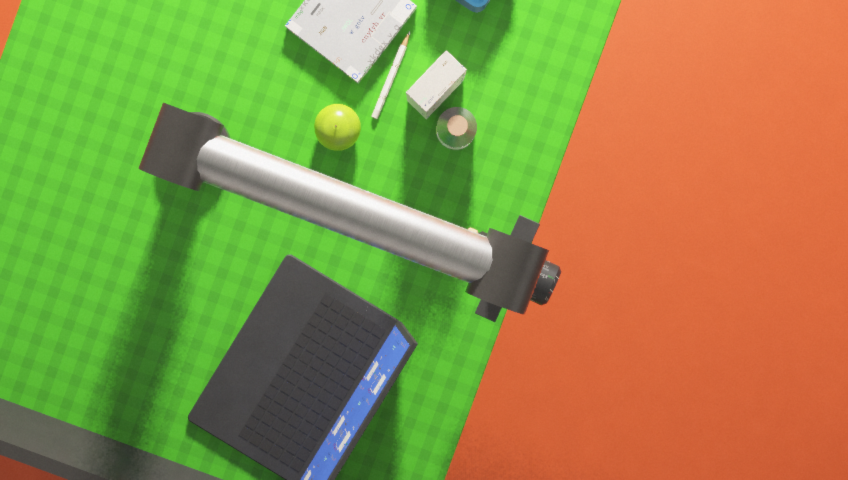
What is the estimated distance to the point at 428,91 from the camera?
2.070 m

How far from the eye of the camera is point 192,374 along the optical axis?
88.30 inches

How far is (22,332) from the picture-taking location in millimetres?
2242

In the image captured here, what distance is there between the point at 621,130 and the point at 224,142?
56.62 inches

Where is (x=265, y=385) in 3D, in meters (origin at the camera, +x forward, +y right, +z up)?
(2.231, -0.250, -0.230)

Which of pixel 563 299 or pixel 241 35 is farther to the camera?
pixel 563 299

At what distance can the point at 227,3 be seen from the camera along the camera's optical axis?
7.317 feet

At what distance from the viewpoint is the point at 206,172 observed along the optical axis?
174.9 cm

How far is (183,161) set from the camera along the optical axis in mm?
1734

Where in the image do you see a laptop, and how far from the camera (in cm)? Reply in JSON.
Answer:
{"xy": [303, 375], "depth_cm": 223.0}

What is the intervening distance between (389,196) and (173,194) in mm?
342

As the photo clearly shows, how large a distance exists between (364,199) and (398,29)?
1.710 ft

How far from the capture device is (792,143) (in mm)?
3024

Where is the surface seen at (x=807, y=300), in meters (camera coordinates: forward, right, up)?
(3.031, 0.822, -0.130)

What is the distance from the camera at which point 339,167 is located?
7.334ft

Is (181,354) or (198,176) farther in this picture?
(181,354)

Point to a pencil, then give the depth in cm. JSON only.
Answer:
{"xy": [390, 78], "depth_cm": 222.2}

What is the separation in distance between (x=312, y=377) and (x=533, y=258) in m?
0.585
